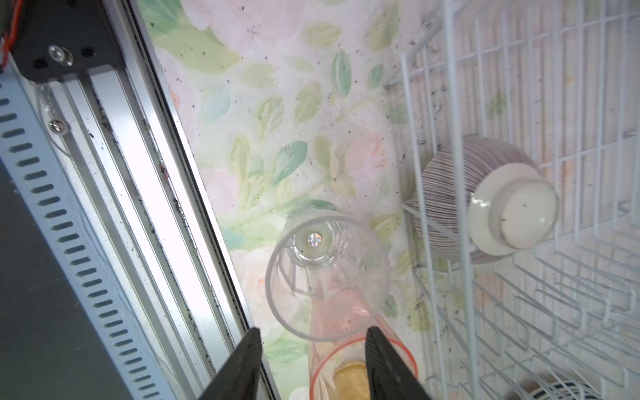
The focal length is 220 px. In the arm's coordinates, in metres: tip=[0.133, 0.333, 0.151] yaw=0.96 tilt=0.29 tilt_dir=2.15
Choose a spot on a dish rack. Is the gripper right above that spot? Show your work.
Dish rack: pixel (521, 72)
Where the gripper would land: (296, 235)
Offset right in the image ≈ 0.231 m
Offset up in the image ≈ 0.152 m
Image right, in the arm's axes = (cos(yaw), sin(yaw)) = (cos(0.96), sin(0.96)) = (0.574, 0.819)
Image up, in the arm's axes = (-sin(yaw), cos(yaw)) = (-0.819, 0.574)
Move = offset right * image right + offset up * image up = 0.231 * (0.574, 0.819) + 0.152 * (-0.819, 0.574) = (0.008, 0.276) m
Goal = tip + move = (0.133, 0.333) + (0.008, 0.276) = (0.141, 0.609) m
Length of the move = sqrt(0.008^2 + 0.276^2) = 0.276 m
Lined up (within 0.02 m)? 0.276 >= 0.02, so no
